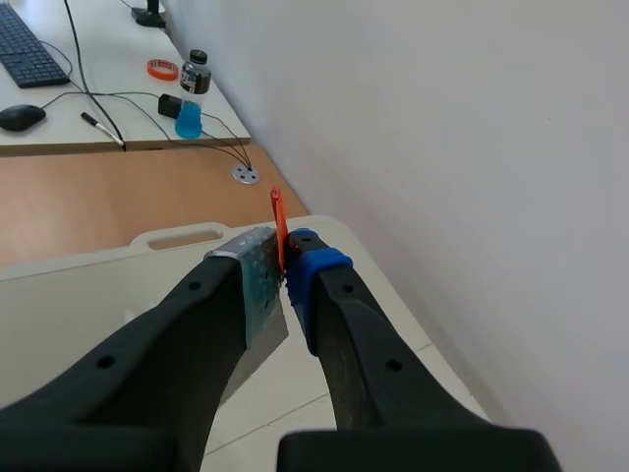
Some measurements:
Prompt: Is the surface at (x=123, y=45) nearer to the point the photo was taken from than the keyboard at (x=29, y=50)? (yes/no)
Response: No

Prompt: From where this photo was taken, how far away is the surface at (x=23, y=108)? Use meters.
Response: It's 0.839m away.

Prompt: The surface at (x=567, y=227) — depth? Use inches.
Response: 20.4in.

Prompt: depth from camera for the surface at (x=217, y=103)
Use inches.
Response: Somewhere near 45.6in.

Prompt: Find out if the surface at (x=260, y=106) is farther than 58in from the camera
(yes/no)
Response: No

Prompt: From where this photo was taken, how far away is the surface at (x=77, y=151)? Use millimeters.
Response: Estimated at 863mm.

